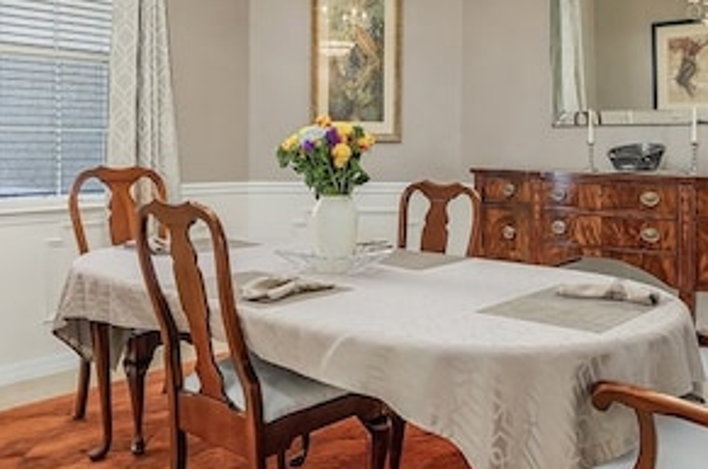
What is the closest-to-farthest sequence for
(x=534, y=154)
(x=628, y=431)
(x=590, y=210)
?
(x=628, y=431) < (x=590, y=210) < (x=534, y=154)

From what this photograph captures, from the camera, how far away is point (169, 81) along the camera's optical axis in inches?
169

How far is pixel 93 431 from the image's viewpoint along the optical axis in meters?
3.39

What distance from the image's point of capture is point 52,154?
13.6 feet

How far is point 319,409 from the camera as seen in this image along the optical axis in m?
2.30

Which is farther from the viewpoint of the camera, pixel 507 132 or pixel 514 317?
pixel 507 132

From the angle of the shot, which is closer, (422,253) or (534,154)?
(422,253)

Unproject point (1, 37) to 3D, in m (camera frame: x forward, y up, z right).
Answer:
(3.90, 0.97, -1.70)

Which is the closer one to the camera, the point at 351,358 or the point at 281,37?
the point at 351,358

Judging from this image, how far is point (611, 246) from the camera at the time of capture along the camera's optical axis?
3664mm

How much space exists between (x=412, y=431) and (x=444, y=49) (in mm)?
2533

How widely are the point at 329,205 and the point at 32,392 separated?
7.00 feet

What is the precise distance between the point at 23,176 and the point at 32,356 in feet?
2.96

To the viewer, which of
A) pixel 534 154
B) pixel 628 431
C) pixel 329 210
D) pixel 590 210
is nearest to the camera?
pixel 628 431

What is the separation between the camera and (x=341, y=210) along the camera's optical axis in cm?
256

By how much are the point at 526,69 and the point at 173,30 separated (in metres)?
2.07

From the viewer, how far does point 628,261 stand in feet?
11.9

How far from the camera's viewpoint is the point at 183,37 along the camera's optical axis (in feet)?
14.8

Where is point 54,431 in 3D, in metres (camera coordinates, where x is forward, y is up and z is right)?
(3.41, -0.78, -1.20)

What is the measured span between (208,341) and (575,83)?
2.89 metres

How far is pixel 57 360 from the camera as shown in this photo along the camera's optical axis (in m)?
4.24

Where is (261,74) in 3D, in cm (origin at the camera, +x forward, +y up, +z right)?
(486, 101, -56)

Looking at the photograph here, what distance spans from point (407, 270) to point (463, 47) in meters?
2.63
